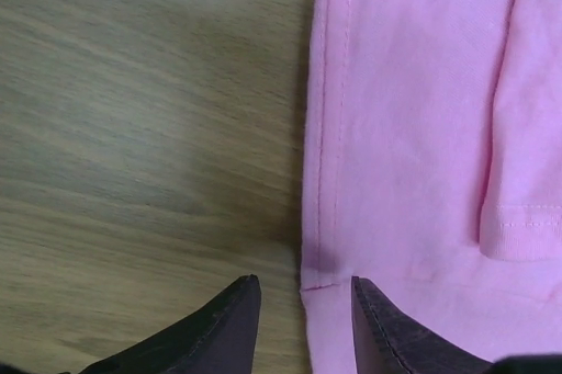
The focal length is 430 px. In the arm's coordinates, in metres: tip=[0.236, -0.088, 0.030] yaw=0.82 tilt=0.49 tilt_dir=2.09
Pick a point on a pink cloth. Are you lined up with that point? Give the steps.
Pink cloth: at (487, 167)
Going straight down, the gripper lands at: (298, 258)
Offset right in the picture ≈ 0.071 m
Offset up in the picture ≈ 0.035 m
Picture right, in the arm's axes = (cos(yaw), sin(yaw)) = (cos(0.82), sin(0.82)) = (0.682, 0.731)
Picture up, in the arm's axes = (-sin(yaw), cos(yaw)) = (-0.731, 0.682)
Move = offset right × picture right + offset up × picture up = 0.071 × (0.682, 0.731) + 0.035 × (-0.731, 0.682) = (0.023, 0.076) m
Target = tip + move = (0.236, -0.088) + (0.023, 0.076) = (0.259, -0.012) m
Length of the move = √(0.023² + 0.076²) = 0.079 m
Lined up (within 0.02 m)? 0.079 ≥ 0.02, so no
